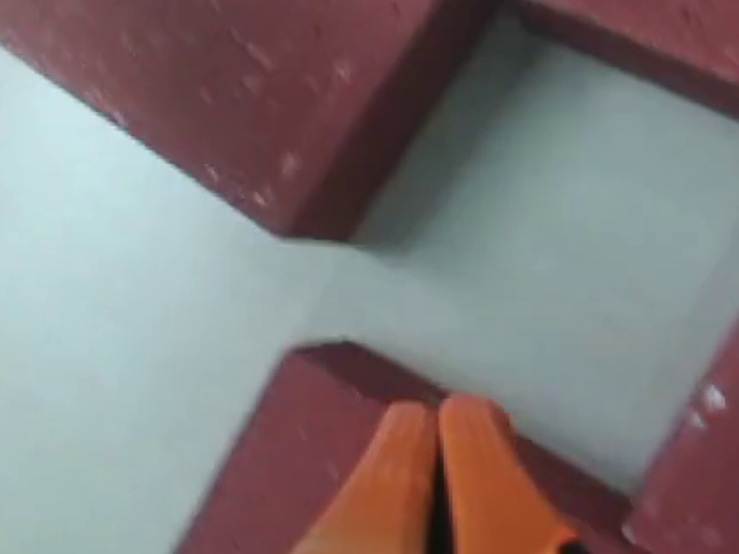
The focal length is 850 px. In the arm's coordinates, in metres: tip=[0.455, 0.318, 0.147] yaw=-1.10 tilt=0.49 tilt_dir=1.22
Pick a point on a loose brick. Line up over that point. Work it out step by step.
Loose brick: pixel (225, 16)
Going straight down, the gripper lands at: (605, 340)
Error right in the image ≈ -0.103 m
Error up in the image ≈ 0.095 m
Image right, in the arm's axes = (cos(yaw), sin(yaw)) = (cos(-1.10), sin(-1.10)) = (0.454, -0.891)
Image up, in the arm's axes = (-sin(yaw), cos(yaw)) = (0.891, 0.454)
Move = error right × image right + error up × image up = -0.103 × (0.454, -0.891) + 0.095 × (0.891, 0.454) = (0.038, 0.135) m
New position = tip + move = (0.455, 0.318) + (0.038, 0.135) = (0.493, 0.453) m
Distance to move = √(0.038² + 0.135²) = 0.140 m
Lined up before moving (within 0.02 m)? 0.140 ≥ 0.02, so no
